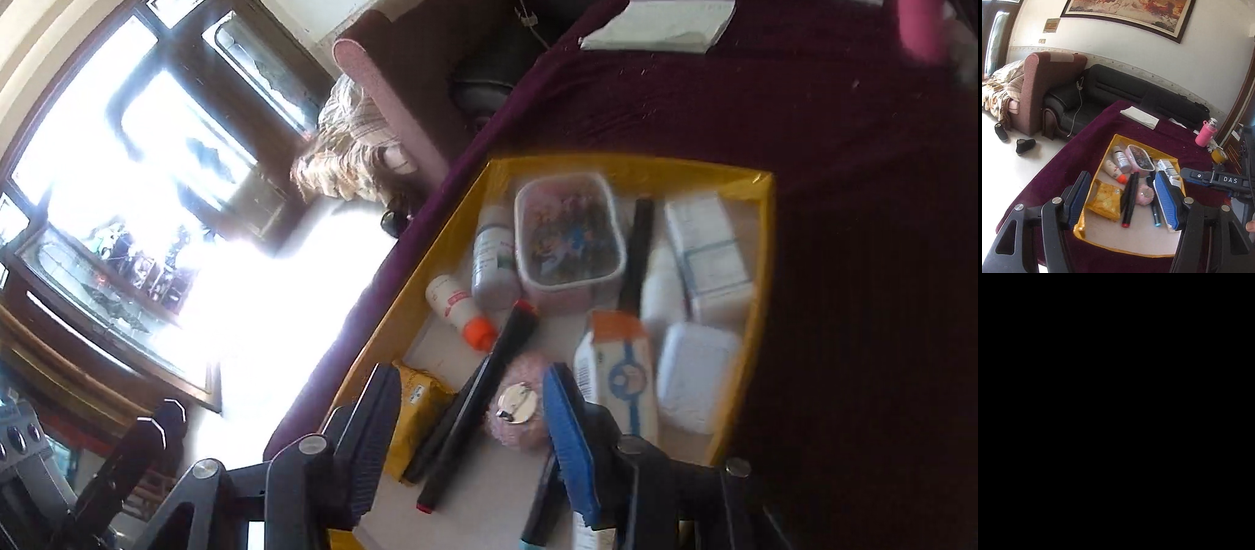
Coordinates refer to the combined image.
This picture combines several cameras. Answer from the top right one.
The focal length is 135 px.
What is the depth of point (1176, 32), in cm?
124.1
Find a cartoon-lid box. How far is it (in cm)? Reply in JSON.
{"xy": [1140, 159], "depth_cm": 35.5}
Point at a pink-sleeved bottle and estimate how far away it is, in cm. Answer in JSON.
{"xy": [1205, 134], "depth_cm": 66.2}
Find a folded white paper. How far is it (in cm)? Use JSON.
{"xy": [1140, 116], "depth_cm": 69.4}
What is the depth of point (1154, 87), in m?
1.55
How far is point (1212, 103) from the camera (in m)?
1.62
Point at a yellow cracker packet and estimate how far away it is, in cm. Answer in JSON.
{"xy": [1104, 200], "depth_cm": 21.7}
